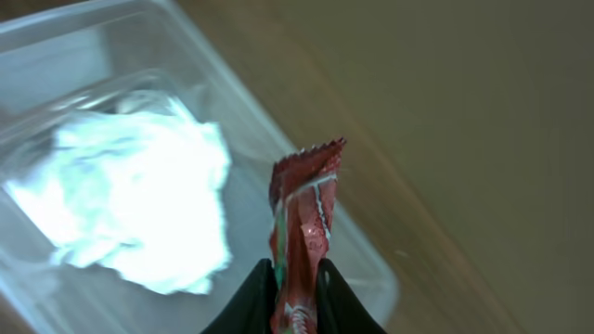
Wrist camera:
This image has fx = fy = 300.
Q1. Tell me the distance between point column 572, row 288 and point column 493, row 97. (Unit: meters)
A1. Roughly 0.260m in a straight line.

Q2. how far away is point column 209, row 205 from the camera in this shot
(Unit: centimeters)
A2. Around 28.7cm.

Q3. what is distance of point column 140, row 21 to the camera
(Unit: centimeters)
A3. I'd estimate 28.8cm.

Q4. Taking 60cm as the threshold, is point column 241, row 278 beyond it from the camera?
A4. no

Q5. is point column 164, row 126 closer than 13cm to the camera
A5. no

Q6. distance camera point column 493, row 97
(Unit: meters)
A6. About 0.286m.

